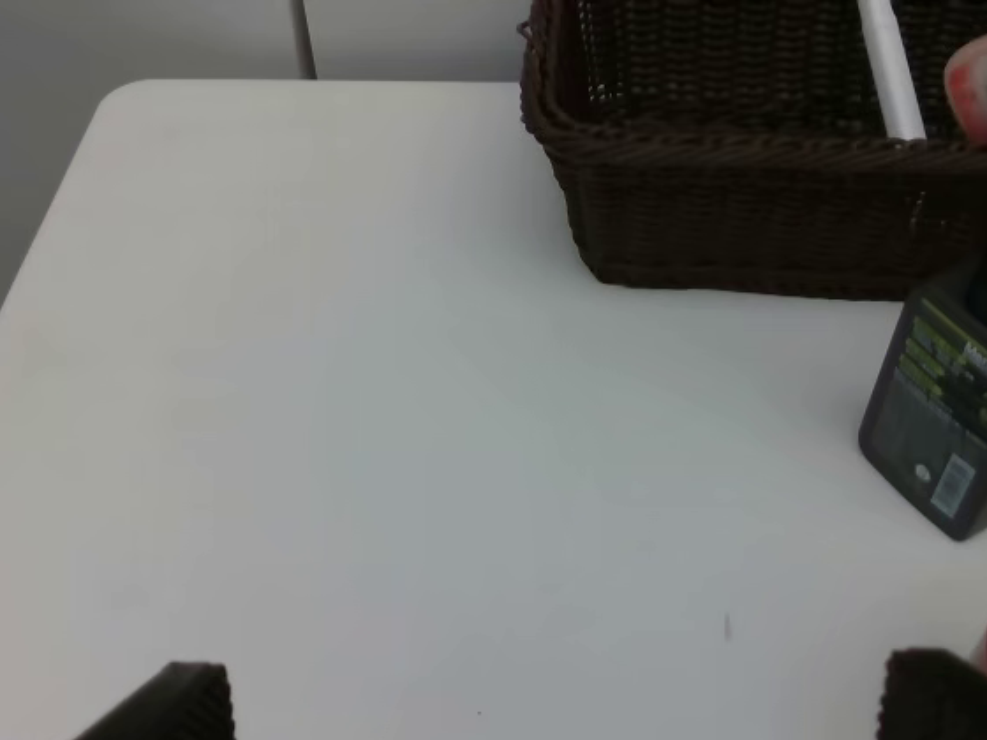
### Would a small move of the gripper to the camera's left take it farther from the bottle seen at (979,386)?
yes

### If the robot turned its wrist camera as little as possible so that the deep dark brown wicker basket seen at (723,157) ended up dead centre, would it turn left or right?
right

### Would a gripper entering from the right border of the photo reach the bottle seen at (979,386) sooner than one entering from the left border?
yes

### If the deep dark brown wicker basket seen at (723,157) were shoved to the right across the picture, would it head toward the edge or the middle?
the edge

